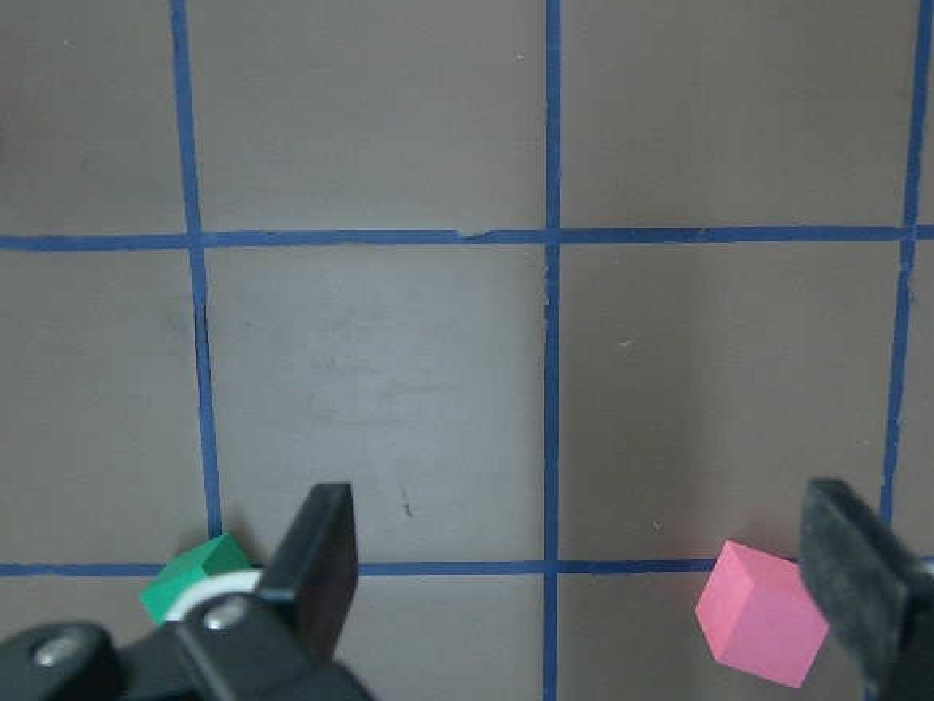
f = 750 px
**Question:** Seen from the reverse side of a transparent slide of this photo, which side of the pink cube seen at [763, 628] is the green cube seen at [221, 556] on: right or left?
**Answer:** Right.

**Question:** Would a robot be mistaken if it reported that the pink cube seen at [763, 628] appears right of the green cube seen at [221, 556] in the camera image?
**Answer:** No.

